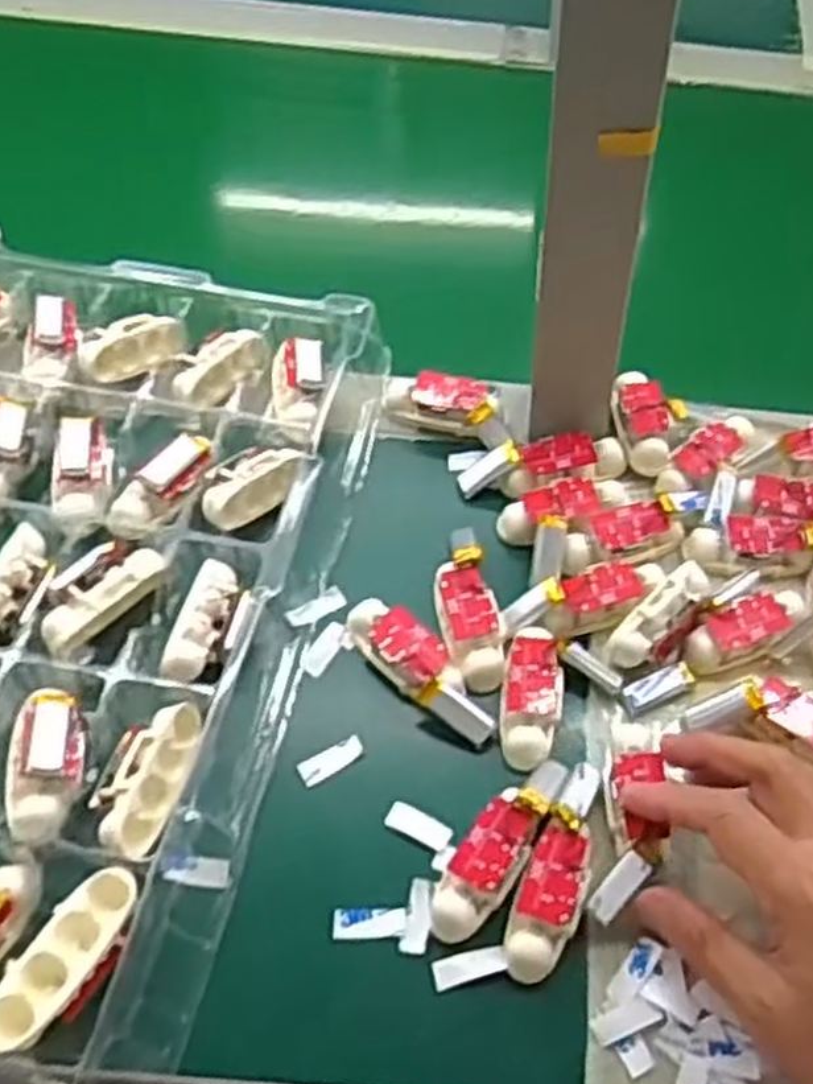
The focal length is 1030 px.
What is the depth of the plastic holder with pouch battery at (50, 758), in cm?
40.4
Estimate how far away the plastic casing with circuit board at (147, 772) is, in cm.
40.5
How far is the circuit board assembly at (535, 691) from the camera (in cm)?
44.8
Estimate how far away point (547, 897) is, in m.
0.39
